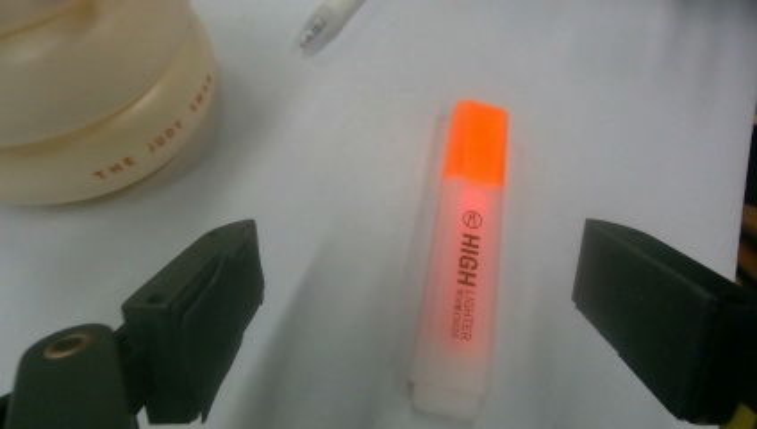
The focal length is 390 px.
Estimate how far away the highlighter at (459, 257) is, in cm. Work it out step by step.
Real span ≈ 2.4 cm
Edge pixels: (430, 254), (497, 263)
Span in pixels = √((497 - 430)² + (263 - 254)²) = 68 px
Depth = focal length · real span / span in pixels = 390 · 2.4 / 68 = 13.8 cm
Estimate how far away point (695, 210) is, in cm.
17.7
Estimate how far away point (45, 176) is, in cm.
11.7
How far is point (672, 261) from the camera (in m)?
0.071
